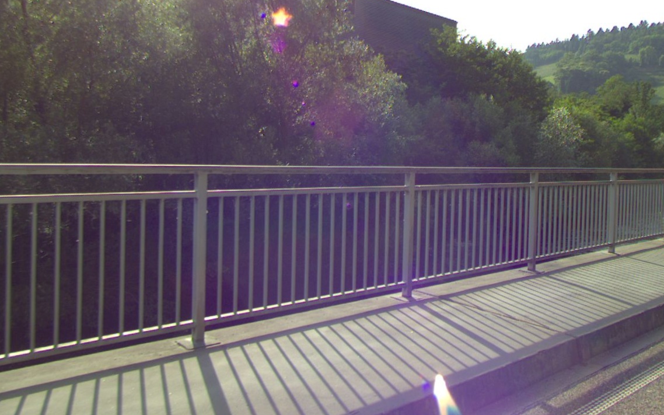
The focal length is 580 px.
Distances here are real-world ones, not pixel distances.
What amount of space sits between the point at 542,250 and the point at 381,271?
22060mm

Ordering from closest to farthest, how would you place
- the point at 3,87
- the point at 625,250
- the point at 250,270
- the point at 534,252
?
the point at 534,252 → the point at 625,250 → the point at 3,87 → the point at 250,270

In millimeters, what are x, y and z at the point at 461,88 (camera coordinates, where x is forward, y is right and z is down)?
(48920, 11095, -9769)

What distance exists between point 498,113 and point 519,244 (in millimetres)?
32502

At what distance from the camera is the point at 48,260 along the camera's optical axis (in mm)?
23961

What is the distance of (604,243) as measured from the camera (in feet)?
26.9

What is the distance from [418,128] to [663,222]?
25.9 m

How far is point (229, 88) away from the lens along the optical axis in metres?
22.4

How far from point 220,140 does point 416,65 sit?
26.6 meters

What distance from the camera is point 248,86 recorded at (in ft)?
70.9

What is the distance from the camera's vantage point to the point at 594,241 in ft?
26.2

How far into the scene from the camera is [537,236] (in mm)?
7032

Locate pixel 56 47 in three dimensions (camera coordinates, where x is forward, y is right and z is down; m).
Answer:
(18.12, -8.80, -4.91)

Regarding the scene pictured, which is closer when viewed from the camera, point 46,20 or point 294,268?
point 46,20

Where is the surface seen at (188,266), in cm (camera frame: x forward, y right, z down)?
(2220, -547, 213)

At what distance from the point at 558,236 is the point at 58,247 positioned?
1844 centimetres

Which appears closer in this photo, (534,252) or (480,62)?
(534,252)

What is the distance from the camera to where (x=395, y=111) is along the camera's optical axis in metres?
32.4

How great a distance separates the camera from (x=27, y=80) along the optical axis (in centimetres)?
1707

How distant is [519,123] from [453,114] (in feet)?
18.5

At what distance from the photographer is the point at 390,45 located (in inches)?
2036

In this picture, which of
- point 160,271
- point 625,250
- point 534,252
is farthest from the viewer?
point 160,271
